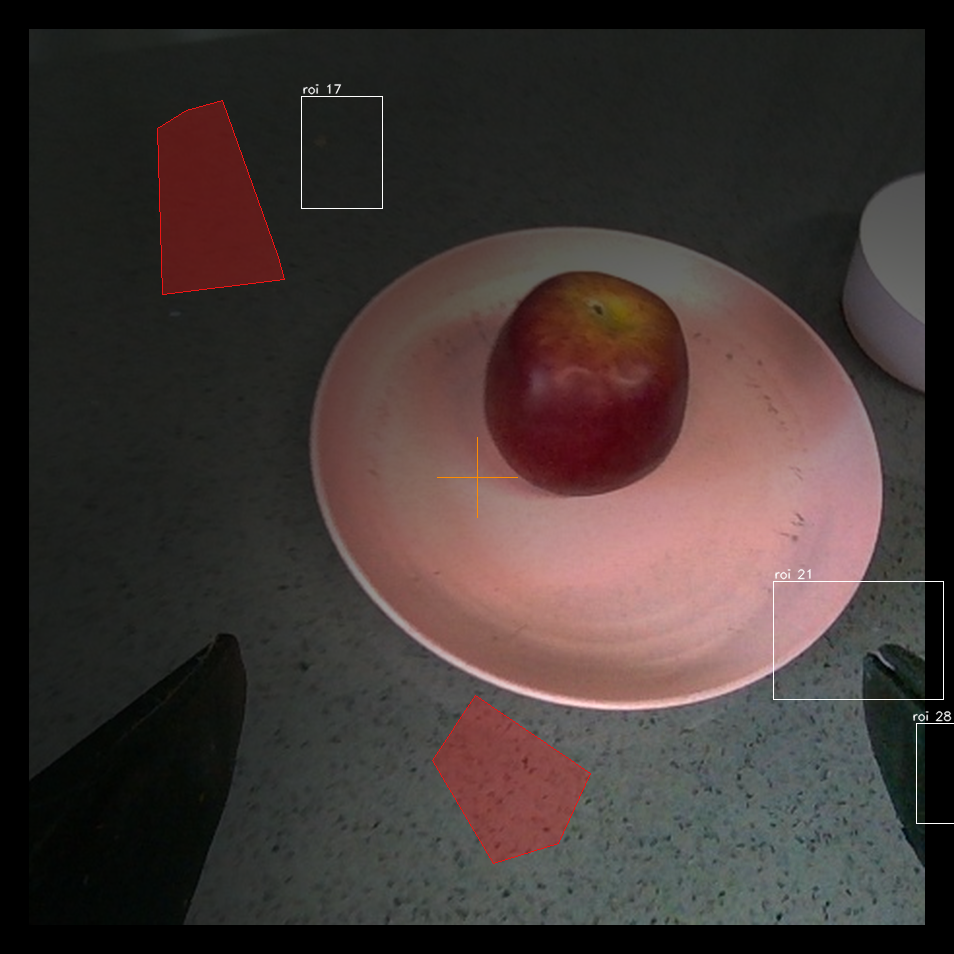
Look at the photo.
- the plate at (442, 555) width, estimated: 0.220 m
